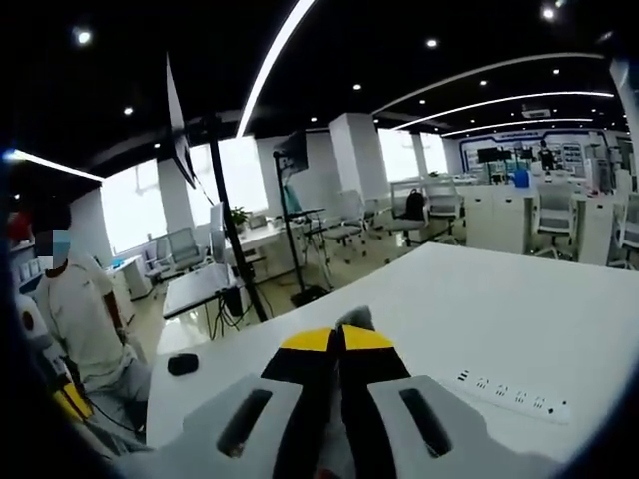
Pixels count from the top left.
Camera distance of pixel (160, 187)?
around 340.8 centimetres
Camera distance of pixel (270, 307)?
around 208.0 centimetres
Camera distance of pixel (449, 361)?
around 29.3 centimetres
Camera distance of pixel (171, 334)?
around 165.9 centimetres
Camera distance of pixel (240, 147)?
around 416.4 centimetres
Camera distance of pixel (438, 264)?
around 69.0 centimetres
